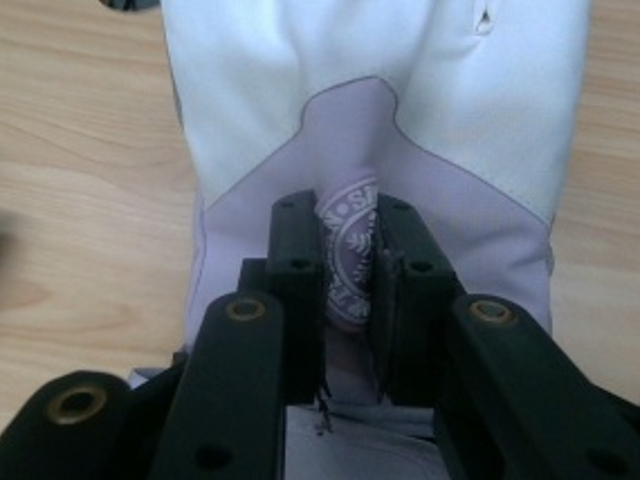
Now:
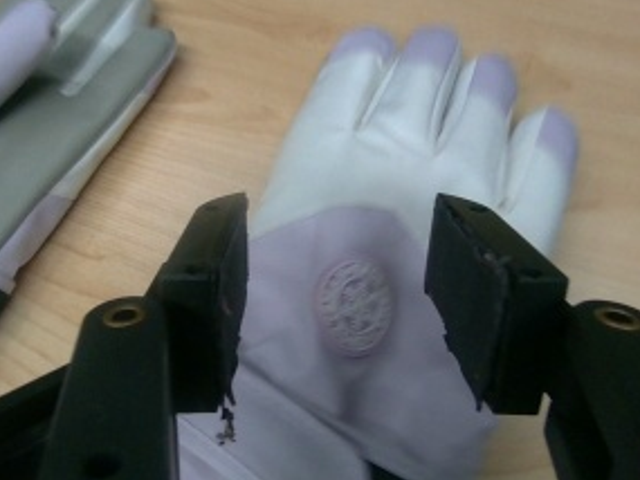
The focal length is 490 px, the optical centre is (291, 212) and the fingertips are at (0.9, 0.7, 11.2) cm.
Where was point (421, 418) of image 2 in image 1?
out of view
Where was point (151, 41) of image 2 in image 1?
out of view
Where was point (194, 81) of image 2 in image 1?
[28, 270]
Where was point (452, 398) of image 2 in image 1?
out of view
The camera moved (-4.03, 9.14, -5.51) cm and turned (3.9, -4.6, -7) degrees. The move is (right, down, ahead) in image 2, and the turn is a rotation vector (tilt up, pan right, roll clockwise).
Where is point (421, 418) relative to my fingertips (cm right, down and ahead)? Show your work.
Same point in image 1: out of view, so can't triangulate
Depth ~ 13.0 cm
Right of the camera = (x - centre x) * depth / focal length = (421 - 291) * 13.0 / 490 = 3.4 cm
Down from the camera = (y - centre y) * depth / focal length = (418 - 212) * 13.0 / 490 = 5.5 cm
Offset = (right, down, depth) - fingertips = (3.4, 5.5, 13.0) - (0.9, 0.7, 11.2) = (2.5, 4.8, 1.8) cm
Is that point where the fingertips would close? no
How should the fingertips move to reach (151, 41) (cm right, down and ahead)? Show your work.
Same point in image 1: out of view, so can't triangulate
Depth ~ 23.7 cm
Right of the camera = (x - centre x) * depth / focal length = (151 - 291) * 23.7 / 490 = -6.8 cm
Down from the camera = (y - centre y) * depth / focal length = (41 - 212) * 23.7 / 490 = -8.3 cm
Offset = (right, down, depth) - fingertips = (-6.8, -8.3, 23.7) - (0.9, 0.7, 11.2) = (-7.7, -9.0, 12.5) cm
Is that point where the fingertips would close? no
